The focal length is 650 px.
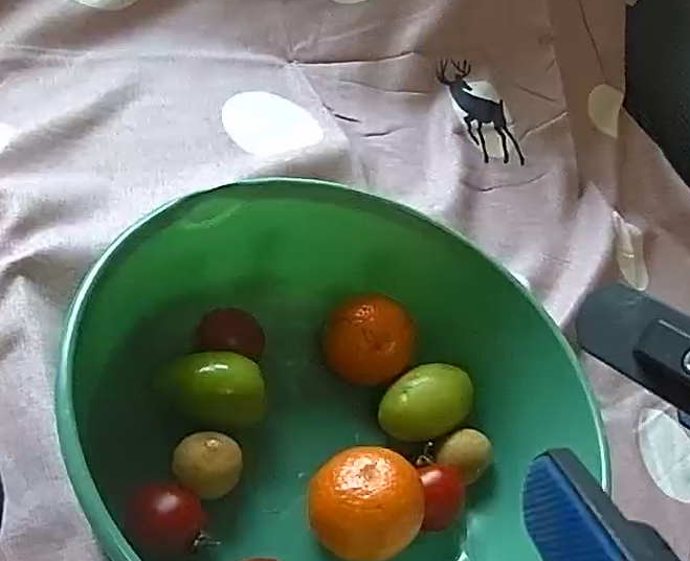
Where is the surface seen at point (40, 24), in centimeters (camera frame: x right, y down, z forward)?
(-20.3, -17.5, 37.6)

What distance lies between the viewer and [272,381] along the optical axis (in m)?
0.288

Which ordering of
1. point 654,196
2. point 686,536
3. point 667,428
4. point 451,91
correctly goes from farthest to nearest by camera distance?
point 654,196 → point 451,91 → point 667,428 → point 686,536

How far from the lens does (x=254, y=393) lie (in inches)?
9.81

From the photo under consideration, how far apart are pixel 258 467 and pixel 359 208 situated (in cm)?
12.0

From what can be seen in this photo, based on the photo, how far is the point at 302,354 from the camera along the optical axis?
30.2 centimetres

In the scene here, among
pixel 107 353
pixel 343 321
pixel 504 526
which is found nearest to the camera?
pixel 107 353

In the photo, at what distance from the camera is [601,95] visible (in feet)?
1.948

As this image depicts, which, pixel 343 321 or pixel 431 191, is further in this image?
pixel 431 191

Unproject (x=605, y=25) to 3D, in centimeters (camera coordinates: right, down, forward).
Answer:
(27.1, -25.5, 58.1)

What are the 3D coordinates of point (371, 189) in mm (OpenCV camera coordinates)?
(17, -58, 407)

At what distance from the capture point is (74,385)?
0.175 meters

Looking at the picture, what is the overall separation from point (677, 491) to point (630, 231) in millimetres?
235

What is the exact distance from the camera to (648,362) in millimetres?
126

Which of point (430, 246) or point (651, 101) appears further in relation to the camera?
point (651, 101)

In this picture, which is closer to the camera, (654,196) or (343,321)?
(343,321)

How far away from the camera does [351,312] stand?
11.45 inches

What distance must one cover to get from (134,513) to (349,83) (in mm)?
365

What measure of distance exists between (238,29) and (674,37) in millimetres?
484

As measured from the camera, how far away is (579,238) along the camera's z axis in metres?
0.485

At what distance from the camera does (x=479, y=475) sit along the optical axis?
0.279 m

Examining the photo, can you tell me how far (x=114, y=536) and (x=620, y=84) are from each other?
0.639 m

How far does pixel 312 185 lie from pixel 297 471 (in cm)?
12.2
